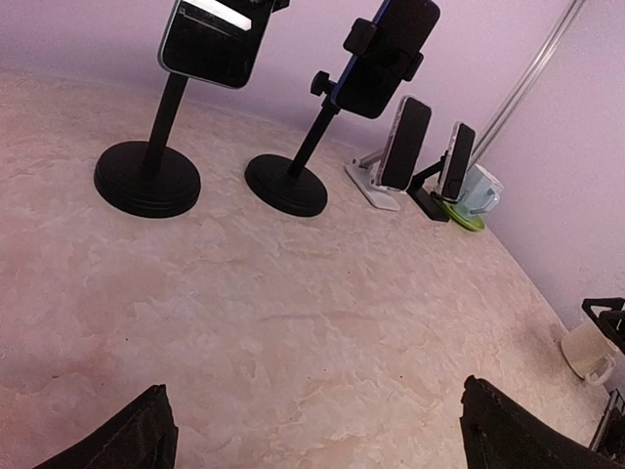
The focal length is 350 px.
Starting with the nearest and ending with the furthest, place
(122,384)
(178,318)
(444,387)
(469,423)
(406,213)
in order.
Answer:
(469,423) → (122,384) → (178,318) → (444,387) → (406,213)

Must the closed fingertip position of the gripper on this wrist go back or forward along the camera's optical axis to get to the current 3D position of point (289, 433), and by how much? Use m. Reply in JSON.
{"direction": "forward", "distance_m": 0.110}

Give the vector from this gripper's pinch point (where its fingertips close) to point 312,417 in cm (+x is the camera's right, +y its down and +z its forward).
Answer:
(-0.2, 7.9, 12.7)

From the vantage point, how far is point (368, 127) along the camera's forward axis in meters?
0.73

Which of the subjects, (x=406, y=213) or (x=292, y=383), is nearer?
(x=292, y=383)

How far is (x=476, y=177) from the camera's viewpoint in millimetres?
664

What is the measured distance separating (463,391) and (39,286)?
0.39m

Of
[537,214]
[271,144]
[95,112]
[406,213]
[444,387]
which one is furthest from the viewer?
[537,214]

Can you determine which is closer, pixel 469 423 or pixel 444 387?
pixel 469 423

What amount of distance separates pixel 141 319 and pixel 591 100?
39.47 inches

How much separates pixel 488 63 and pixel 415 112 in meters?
0.42

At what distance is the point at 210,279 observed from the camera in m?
0.27

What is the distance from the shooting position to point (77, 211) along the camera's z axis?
249mm

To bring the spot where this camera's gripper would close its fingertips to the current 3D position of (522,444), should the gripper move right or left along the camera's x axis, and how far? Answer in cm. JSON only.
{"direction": "right", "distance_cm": 4.7}

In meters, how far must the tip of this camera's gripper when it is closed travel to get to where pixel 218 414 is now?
0.13

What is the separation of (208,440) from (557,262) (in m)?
0.85

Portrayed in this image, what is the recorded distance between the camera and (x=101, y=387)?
0.17 m

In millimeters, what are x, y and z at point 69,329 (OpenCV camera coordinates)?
(-157, 61, 179)

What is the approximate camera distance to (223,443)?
18.0 cm

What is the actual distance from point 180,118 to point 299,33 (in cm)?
26.0

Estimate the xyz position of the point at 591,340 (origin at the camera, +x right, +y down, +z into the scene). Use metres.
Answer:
(0.493, 0.187, 0.453)

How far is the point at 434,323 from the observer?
37.8 cm

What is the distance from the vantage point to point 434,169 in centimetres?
64.9

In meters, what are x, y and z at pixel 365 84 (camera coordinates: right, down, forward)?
(0.052, -0.150, 0.320)

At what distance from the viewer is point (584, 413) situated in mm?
387

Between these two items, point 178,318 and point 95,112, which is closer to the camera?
point 178,318

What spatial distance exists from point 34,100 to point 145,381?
0.39m
